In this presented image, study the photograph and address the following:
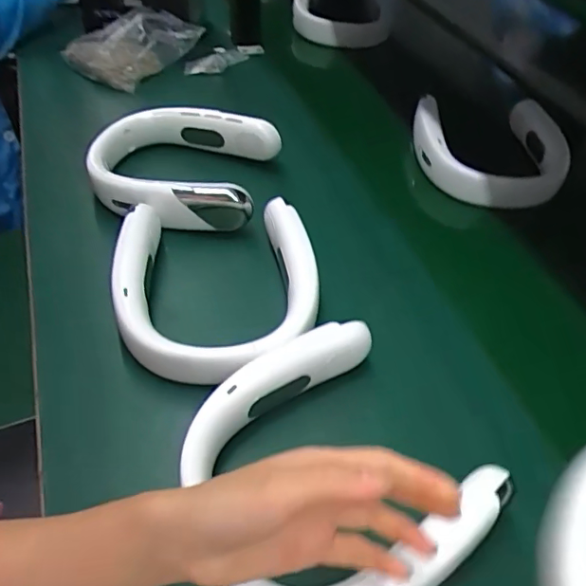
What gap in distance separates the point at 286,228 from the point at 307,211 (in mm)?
123

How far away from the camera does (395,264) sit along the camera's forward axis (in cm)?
58.8

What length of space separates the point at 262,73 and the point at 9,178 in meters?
0.507

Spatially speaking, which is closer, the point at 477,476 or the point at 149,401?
the point at 477,476

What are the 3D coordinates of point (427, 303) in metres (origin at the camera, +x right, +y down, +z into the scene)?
(0.138, 0.011, 0.552)

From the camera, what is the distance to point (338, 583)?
12.79 inches

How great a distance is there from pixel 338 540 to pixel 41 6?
0.977 metres

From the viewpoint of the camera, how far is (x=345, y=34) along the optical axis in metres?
0.950

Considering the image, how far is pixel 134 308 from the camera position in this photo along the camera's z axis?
45.9 centimetres

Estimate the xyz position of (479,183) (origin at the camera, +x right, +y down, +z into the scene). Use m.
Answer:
(0.223, -0.131, 0.644)

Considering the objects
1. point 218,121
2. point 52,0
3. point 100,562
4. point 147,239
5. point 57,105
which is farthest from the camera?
point 52,0

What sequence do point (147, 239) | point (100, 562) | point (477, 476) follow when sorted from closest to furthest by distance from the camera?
point (100, 562), point (477, 476), point (147, 239)

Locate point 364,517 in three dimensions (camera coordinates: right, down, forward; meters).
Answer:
(0.040, 0.126, 0.302)

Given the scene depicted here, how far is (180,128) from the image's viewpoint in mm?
665

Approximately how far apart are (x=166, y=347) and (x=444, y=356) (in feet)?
0.852

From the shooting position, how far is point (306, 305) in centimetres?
46.8

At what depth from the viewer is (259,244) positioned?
57.8 cm

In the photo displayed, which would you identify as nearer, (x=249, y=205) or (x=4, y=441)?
(x=249, y=205)

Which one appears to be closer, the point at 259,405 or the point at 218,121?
the point at 259,405

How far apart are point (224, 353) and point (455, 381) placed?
218 millimetres

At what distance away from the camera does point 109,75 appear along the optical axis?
77.4 cm

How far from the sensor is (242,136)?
652 mm
